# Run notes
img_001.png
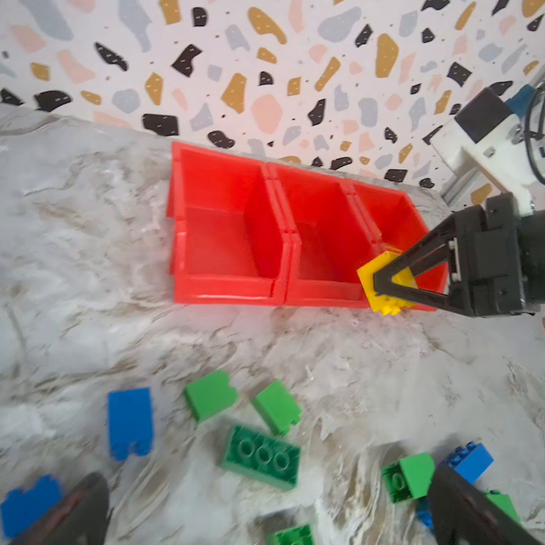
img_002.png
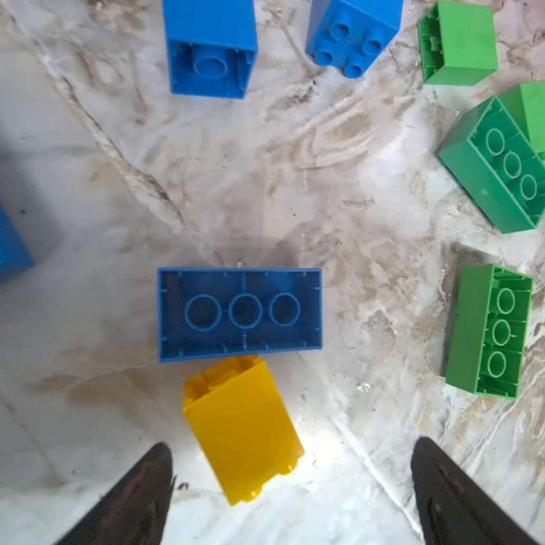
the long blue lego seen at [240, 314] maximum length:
0.06m
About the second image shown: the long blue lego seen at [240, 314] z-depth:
0.12m
